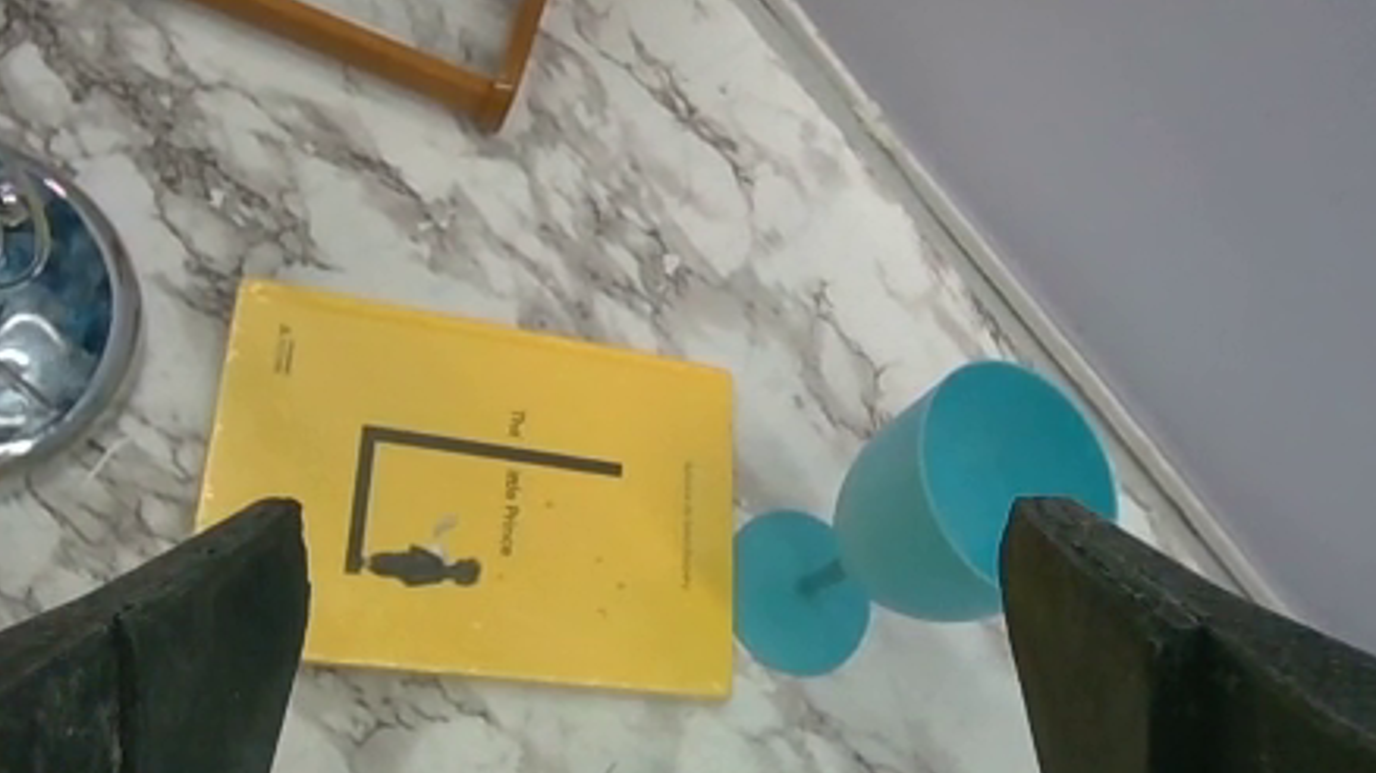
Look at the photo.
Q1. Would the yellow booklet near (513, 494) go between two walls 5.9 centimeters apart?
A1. no

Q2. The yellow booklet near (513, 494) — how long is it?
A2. roughly 8.4 inches

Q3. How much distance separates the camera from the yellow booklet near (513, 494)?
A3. roughly 19.8 inches

